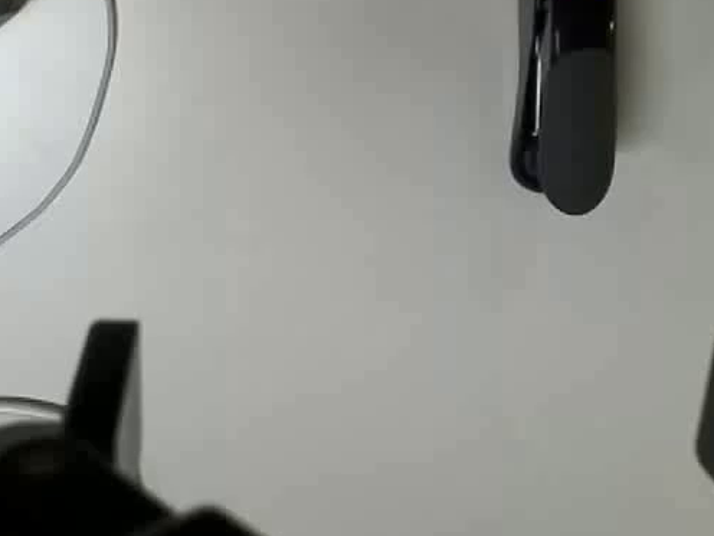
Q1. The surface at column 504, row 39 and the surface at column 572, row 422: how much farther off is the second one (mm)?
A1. 114 millimeters

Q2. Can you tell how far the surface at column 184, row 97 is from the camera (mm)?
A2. 540 millimeters

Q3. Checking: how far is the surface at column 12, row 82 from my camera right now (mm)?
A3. 526 millimeters

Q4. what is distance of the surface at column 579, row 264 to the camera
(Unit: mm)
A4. 607 millimeters

